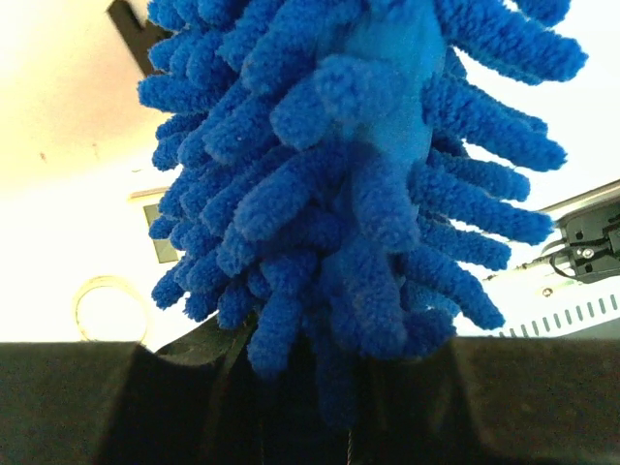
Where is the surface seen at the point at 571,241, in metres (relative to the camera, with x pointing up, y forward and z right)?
(-0.009, 0.356, 0.247)

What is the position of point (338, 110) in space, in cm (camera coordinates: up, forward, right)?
(2.0, 6.4, 0.5)

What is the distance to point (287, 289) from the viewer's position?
0.075 meters

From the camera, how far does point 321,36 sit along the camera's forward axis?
0.218ft

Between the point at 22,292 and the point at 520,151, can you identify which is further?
the point at 22,292

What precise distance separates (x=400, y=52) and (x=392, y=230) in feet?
0.106

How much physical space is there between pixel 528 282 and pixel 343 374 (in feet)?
1.197

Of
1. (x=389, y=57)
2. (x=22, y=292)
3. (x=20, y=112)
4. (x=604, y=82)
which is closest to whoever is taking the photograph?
(x=389, y=57)

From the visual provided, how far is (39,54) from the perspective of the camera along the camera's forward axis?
352mm

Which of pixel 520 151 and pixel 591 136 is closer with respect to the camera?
pixel 520 151

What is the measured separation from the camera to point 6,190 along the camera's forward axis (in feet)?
1.268

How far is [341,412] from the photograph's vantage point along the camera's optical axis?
0.075m

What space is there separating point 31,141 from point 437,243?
42.8 cm

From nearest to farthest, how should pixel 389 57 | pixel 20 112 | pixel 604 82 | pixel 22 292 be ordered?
1. pixel 389 57
2. pixel 604 82
3. pixel 20 112
4. pixel 22 292

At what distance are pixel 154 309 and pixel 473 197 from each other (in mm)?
395

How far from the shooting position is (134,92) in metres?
0.355

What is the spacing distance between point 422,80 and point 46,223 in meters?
0.437

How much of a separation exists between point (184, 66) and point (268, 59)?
0.032 metres

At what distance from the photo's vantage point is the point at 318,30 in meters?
0.066

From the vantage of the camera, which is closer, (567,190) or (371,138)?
(371,138)

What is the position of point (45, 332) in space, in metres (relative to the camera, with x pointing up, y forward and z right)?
(-0.113, 0.423, -0.298)

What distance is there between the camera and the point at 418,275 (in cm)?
8.3

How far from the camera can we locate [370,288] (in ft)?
0.220
